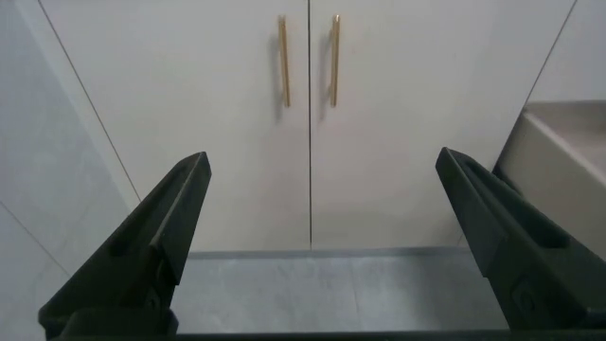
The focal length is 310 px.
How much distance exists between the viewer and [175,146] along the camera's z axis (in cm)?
63.1

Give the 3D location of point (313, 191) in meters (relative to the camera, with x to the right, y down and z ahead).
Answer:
(0.029, 0.040, 0.723)

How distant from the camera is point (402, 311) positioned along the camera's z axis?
0.850 meters

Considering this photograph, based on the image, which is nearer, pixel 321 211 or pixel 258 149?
pixel 258 149

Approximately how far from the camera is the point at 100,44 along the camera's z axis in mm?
494

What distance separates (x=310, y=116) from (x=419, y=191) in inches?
13.03

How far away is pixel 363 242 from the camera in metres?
0.857

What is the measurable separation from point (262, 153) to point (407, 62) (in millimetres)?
323

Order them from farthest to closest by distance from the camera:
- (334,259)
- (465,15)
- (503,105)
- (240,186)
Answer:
(334,259) > (240,186) > (503,105) > (465,15)

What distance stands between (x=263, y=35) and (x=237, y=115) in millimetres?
157

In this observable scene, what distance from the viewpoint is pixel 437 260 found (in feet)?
3.205

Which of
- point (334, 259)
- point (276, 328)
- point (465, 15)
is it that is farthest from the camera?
point (334, 259)

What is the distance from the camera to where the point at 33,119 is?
1.607 ft

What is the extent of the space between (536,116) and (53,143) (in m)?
0.884

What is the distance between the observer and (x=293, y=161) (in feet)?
2.171

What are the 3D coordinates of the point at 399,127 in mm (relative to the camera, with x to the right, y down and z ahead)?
(190, -92, 605)

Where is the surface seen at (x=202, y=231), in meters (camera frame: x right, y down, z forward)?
(-0.262, 0.150, 0.817)

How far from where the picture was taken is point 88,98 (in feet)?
1.833

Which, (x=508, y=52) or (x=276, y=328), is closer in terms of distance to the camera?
(x=508, y=52)

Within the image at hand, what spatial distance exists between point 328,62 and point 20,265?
574mm

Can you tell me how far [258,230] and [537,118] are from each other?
665mm

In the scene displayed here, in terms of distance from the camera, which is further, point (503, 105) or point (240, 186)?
point (240, 186)

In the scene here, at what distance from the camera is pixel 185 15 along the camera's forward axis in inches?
18.33
